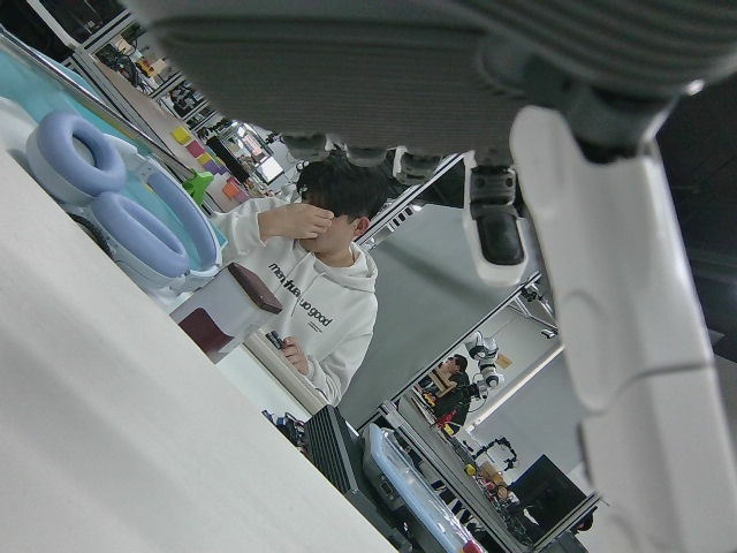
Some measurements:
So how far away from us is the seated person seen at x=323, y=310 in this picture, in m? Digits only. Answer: 1.381
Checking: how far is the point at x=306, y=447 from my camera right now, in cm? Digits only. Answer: 76.6
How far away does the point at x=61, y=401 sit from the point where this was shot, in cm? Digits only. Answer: 23.6
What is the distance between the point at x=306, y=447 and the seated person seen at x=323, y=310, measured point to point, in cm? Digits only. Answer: 63.5
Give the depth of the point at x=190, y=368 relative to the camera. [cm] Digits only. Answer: 39.0
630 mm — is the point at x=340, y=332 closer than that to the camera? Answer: No.
